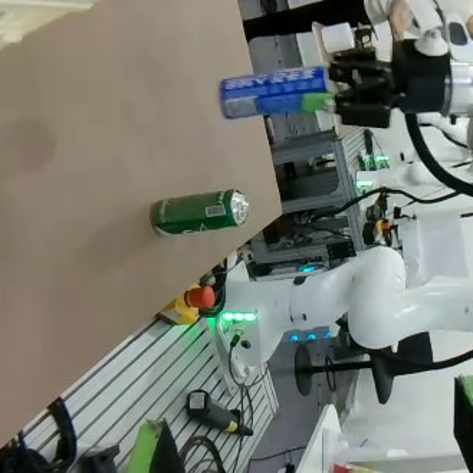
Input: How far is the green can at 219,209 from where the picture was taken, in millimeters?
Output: 678
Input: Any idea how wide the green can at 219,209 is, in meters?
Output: 0.049
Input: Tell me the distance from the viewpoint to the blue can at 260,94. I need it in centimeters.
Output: 59.4
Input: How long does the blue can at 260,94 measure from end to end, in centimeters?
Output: 12.8
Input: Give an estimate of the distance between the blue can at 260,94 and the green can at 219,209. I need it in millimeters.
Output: 165
